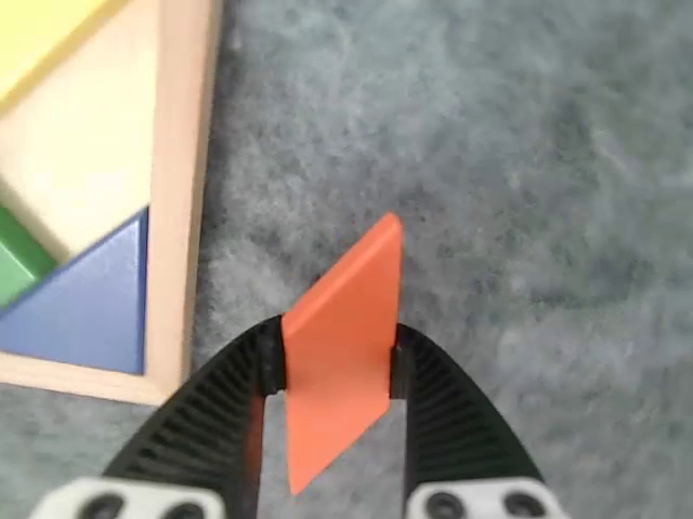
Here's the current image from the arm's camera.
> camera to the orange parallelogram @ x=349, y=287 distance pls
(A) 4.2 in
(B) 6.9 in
A
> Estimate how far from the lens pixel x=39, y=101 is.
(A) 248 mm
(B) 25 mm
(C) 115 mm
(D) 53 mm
C
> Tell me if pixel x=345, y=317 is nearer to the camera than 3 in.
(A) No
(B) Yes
A
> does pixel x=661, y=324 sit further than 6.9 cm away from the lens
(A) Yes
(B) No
A
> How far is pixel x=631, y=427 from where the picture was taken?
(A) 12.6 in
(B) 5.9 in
B
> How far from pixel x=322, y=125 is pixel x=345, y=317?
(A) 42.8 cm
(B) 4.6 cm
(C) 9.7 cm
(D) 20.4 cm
B
